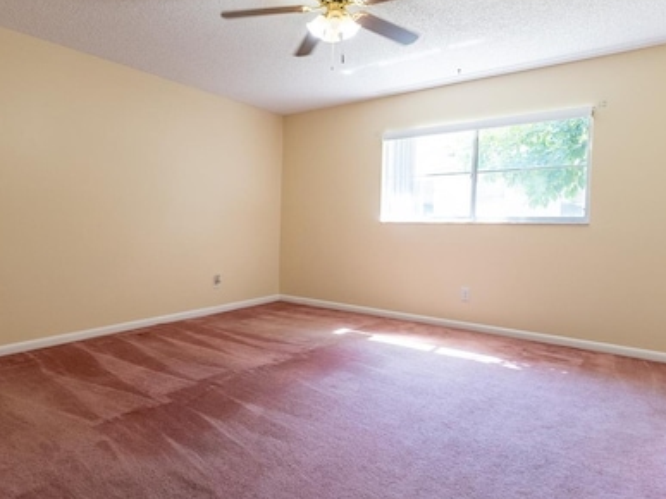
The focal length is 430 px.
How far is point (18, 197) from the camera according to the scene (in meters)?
2.96

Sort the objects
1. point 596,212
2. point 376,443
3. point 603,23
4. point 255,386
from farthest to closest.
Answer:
point 596,212 → point 603,23 → point 255,386 → point 376,443

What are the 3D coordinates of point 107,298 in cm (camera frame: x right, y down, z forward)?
(-210, 45, 365)

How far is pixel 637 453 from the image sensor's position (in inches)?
89.4

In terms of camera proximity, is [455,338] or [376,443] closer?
[376,443]

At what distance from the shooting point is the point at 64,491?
1.53m

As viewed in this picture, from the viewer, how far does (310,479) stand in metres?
1.79

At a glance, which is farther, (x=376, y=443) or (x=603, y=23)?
(x=603, y=23)

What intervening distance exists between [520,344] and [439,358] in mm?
973

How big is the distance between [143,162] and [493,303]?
3.66 meters

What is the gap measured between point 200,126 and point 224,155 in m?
0.46

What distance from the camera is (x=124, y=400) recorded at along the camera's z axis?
92.5 inches

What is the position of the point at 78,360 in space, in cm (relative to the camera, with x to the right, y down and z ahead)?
(-192, 83, 293)

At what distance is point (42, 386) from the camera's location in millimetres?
2439

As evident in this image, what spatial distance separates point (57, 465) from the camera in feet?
5.52

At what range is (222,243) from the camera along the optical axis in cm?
488

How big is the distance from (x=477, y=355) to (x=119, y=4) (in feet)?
12.1

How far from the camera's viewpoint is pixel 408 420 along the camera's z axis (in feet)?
7.90

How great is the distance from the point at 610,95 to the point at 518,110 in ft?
2.18

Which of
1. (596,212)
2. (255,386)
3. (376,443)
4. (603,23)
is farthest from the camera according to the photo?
(596,212)

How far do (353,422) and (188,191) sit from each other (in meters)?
3.07

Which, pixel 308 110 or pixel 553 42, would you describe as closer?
pixel 553 42

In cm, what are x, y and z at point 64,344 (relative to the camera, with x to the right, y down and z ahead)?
(-227, 80, 327)
